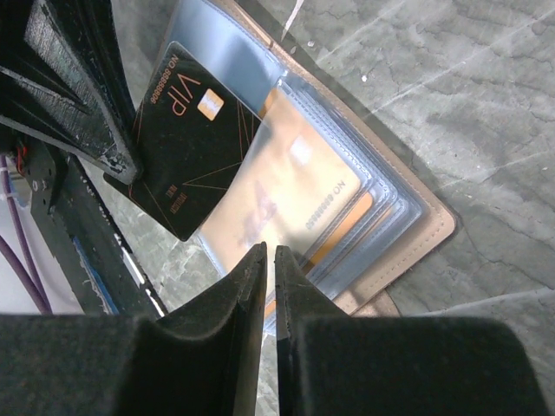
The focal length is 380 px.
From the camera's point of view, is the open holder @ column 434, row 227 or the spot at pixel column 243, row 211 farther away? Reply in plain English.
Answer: Of the spot at pixel column 243, row 211 and the open holder @ column 434, row 227, the more distant from the viewpoint is the spot at pixel column 243, row 211.
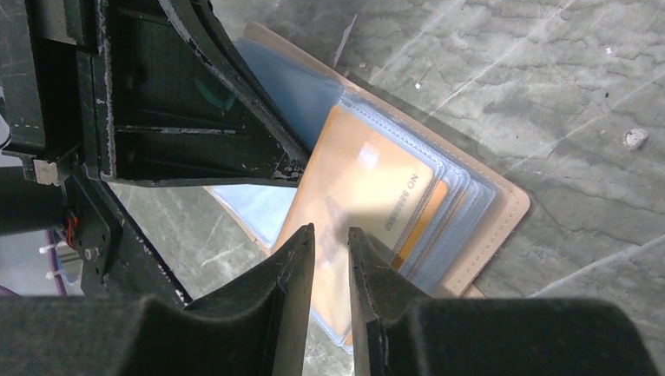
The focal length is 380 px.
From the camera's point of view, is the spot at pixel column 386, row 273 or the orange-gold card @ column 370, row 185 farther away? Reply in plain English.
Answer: Of the orange-gold card @ column 370, row 185 and the spot at pixel column 386, row 273, the more distant from the viewpoint is the orange-gold card @ column 370, row 185.
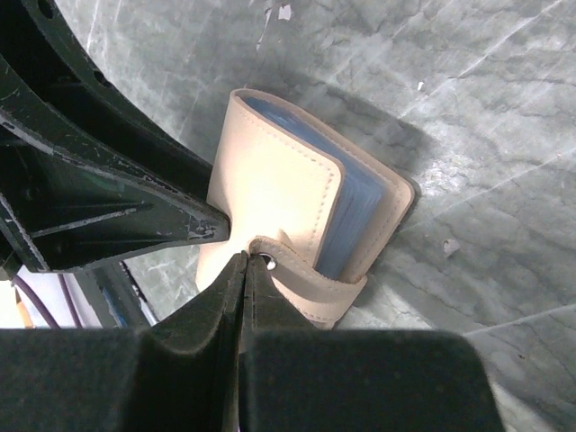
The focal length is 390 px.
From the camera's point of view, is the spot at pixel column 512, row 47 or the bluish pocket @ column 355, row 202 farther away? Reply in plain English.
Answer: Of the bluish pocket @ column 355, row 202 and the spot at pixel column 512, row 47, the more distant from the viewpoint is the bluish pocket @ column 355, row 202.
